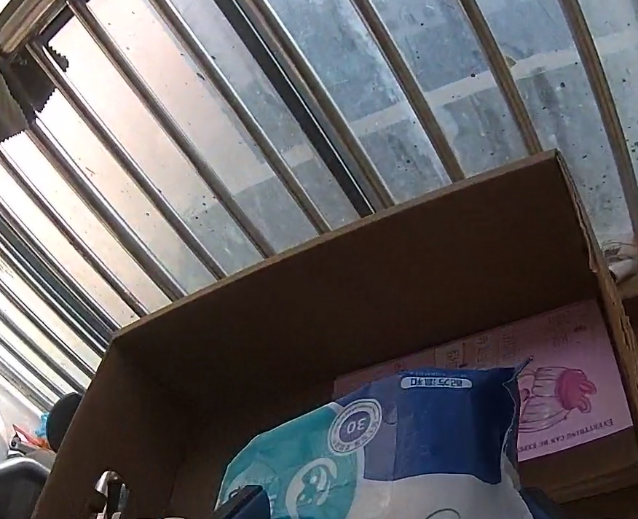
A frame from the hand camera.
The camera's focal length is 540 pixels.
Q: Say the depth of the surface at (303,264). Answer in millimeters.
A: Roughly 343 millimeters.
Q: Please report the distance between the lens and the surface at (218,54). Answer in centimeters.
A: I'd estimate 76.3 centimeters.
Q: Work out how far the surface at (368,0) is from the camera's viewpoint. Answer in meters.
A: It's roughly 0.630 meters from the lens.
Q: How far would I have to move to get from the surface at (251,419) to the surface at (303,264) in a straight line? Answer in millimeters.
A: Estimated: 155 millimeters.
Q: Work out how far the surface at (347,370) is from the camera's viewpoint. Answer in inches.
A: Looks like 15.2 inches.
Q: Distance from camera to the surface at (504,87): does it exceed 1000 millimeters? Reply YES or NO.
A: NO
